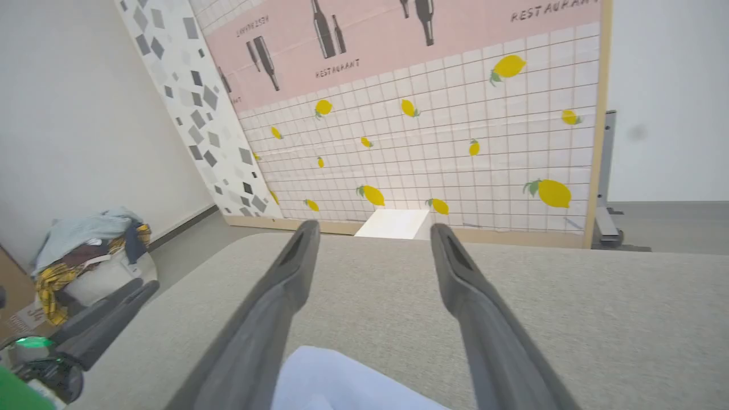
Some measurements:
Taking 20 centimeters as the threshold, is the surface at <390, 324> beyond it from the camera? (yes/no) Yes.
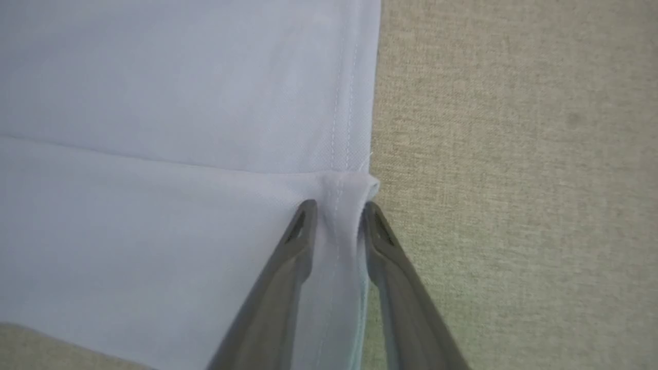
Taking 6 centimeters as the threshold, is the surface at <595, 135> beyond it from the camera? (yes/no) Yes.
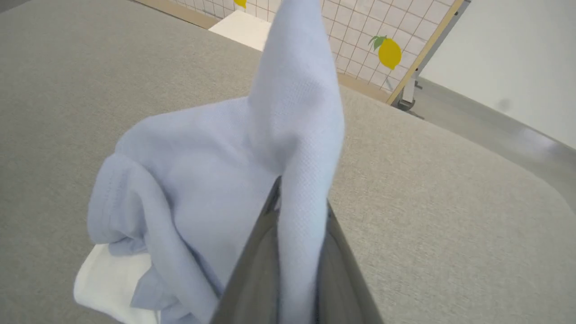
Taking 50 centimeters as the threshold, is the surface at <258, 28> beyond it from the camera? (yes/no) Yes.
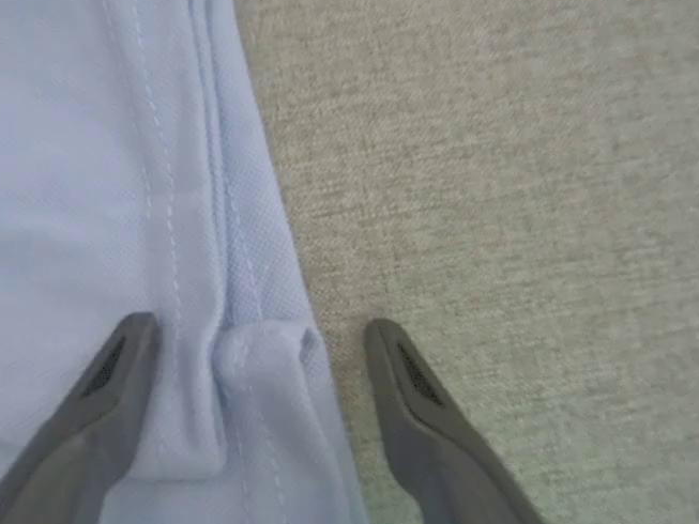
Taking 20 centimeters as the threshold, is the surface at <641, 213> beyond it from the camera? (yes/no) No.
